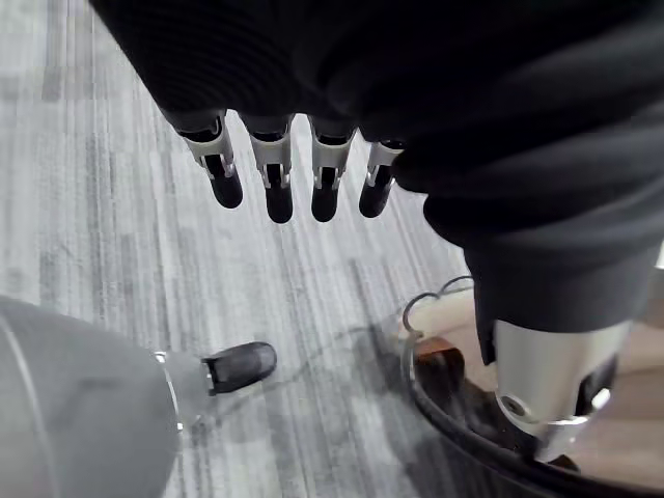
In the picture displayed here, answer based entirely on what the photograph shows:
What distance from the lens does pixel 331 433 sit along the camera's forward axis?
0.553 m

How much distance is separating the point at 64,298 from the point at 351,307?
48.8cm

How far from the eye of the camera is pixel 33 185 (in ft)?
1.797

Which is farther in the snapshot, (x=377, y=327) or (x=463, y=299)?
(x=377, y=327)

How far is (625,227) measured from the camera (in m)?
0.049

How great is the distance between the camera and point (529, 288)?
2.47 inches

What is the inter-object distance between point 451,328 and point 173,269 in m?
0.525

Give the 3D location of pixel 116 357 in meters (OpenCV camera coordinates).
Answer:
(-0.097, 0.042, 0.136)

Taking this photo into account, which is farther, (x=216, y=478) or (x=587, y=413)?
(x=216, y=478)

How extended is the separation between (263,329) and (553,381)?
1.811 feet

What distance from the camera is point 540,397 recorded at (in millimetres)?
80

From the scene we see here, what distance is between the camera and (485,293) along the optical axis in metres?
0.074

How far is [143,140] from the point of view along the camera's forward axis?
62.9cm

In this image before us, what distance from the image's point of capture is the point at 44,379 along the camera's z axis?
99 millimetres

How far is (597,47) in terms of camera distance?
0.127 feet

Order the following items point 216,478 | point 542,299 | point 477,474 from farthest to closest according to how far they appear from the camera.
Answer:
point 477,474 > point 216,478 > point 542,299

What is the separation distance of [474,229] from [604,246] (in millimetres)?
20

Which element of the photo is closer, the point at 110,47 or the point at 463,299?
the point at 463,299

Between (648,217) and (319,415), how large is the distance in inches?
23.24

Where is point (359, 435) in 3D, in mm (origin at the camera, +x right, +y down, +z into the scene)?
(34, 315, 564)

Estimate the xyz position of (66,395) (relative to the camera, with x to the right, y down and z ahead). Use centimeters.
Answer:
(-9.2, 4.6, 10.5)

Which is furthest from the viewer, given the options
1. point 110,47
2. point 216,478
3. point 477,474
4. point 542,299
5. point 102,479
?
point 110,47

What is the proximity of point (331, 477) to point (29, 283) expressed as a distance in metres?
0.583
